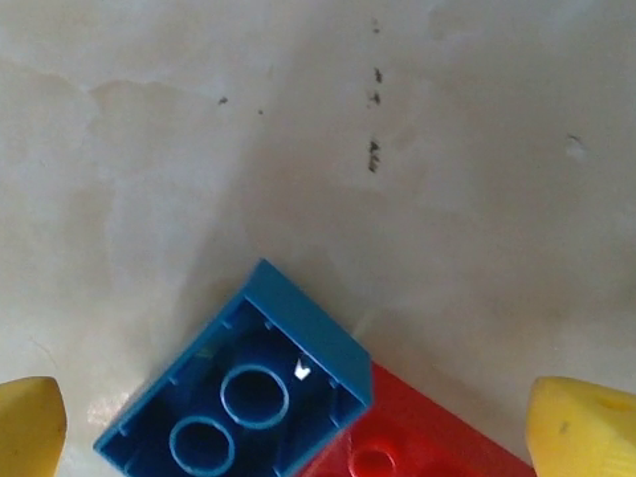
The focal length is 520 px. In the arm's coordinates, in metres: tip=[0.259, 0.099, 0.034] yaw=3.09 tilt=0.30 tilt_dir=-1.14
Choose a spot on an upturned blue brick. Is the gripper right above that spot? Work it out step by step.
Upturned blue brick: pixel (233, 407)
Where the gripper would land: (301, 383)
Gap right in the image ≈ -0.013 m
Gap up in the image ≈ -0.005 m
Image right, in the arm's axes = (cos(yaw), sin(yaw)) = (cos(3.09), sin(3.09)) = (-0.999, 0.052)
Image up, in the arm's axes = (-sin(yaw), cos(yaw)) = (-0.052, -0.999)
Move = gap right × image right + gap up × image up = -0.013 × (-0.999, 0.052) + (-0.005) × (-0.052, -0.999) = (0.013, 0.004) m
Target = tip + move = (0.259, 0.099) + (0.013, 0.004) = (0.272, 0.103) m
Length of the move = √(0.013² + 0.004²) = 0.014 m
Lined up (within 0.02 m)? 0.014 < 0.02, so yes
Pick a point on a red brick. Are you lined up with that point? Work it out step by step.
Red brick: pixel (412, 467)
Where the gripper would land: (301, 383)
Gap right in the image ≈ 0.021 m
Gap up in the image ≈ -0.016 m
Image right, in the arm's axes = (cos(yaw), sin(yaw)) = (cos(3.09), sin(3.09)) = (-0.999, 0.052)
Image up, in the arm's axes = (-sin(yaw), cos(yaw)) = (-0.052, -0.999)
Move = gap right × image right + gap up × image up = 0.021 × (-0.999, 0.052) + (-0.016) × (-0.052, -0.999) = (-0.020, 0.017) m
Target = tip + move = (0.259, 0.099) + (-0.020, 0.017) = (0.239, 0.116) m
Length of the move = √((-0.020)² + 0.017²) = 0.026 m
Lined up (within 0.02 m)? 0.026 ≥ 0.02, so no
